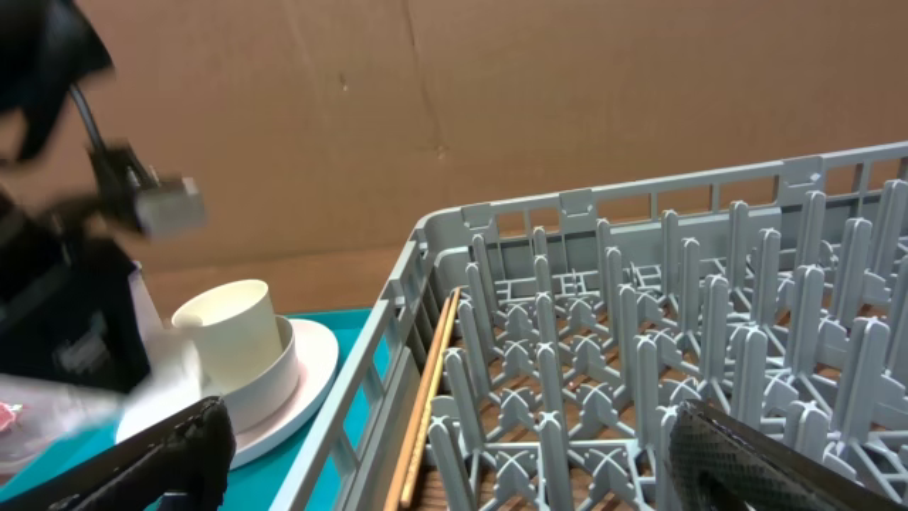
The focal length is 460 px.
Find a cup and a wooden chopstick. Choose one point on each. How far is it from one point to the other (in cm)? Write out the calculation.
Cup: at (224, 318), depth ≈ 35.8 cm
Wooden chopstick: at (423, 391), depth ≈ 33.6 cm
Gap across the image ≈ 16.4 cm
Depth gap = 35.8 − 33.6 = 2.2 cm
Total distance = √(gap across the image² + depth gap²) = √(16.4² + 2.2²) = 16.5 cm
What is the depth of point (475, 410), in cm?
28.5
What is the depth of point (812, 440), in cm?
18.6
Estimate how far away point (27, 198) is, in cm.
74.3
